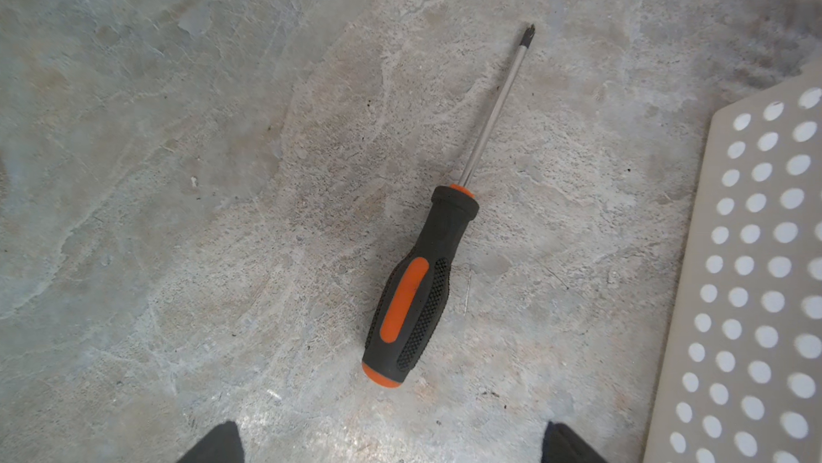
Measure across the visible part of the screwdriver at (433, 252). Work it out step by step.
Actual span ≈ 19.4 cm
Endpoints: (376, 382), (534, 27)
Span in pixels = sqrt((534 - 376)^2 + (382 - 27)^2) = 389 px
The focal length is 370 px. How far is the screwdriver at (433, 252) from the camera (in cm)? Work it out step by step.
Depth = focal length * actual span / span in pixels = 370 * 19.4 / 389 = 18.5 cm
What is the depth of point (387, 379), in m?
0.173
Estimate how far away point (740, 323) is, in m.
0.175
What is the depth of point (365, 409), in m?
0.195
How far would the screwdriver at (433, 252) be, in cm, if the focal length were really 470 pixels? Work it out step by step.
Depth = focal length * actual span / span in pixels = 470 * 19.4 / 389 = 23.4 cm
